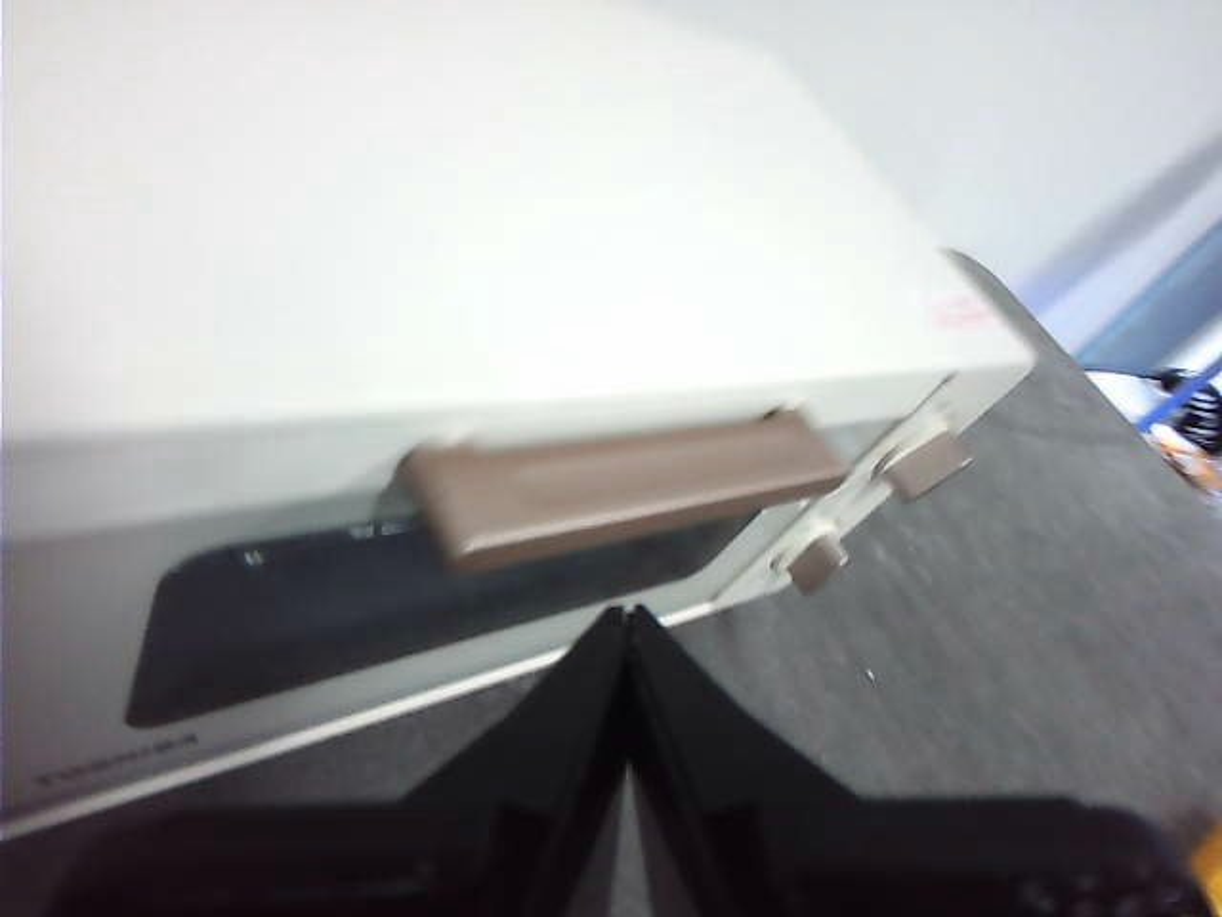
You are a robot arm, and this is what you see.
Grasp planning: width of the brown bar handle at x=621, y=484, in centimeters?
2.7
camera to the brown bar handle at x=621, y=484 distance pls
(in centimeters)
20.4
